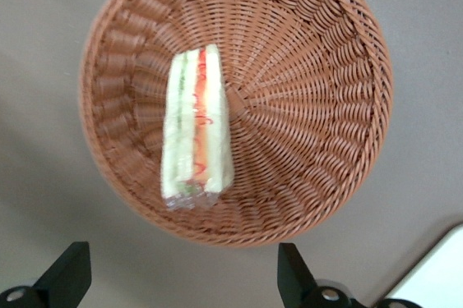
Should the camera swing left or right to carry the basket at (307, 109) away from the centre of the view?
Answer:
left
If the basket at (307, 109) must end up exactly halfway across the photo, which way does it travel, right or left?
Answer:
left
